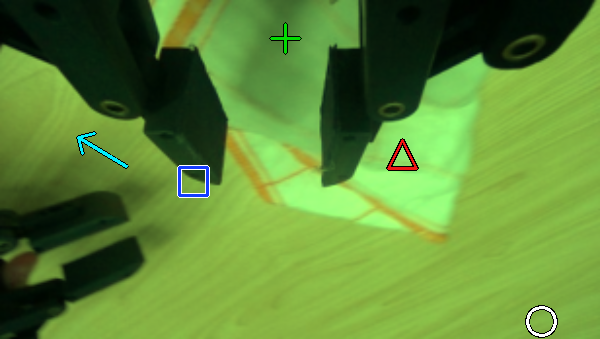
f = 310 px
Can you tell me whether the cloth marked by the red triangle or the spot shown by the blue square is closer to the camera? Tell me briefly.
Closer: the cloth marked by the red triangle
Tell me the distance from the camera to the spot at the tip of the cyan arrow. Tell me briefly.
I'd estimate 18 cm.
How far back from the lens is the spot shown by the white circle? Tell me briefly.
28 cm or so.
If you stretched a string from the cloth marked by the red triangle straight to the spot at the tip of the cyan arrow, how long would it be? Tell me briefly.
Looks like 18 cm.
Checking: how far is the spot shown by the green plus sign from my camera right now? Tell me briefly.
The depth is 14 cm.
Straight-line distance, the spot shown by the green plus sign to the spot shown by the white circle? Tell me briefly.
Roughly 33 cm in a straight line.
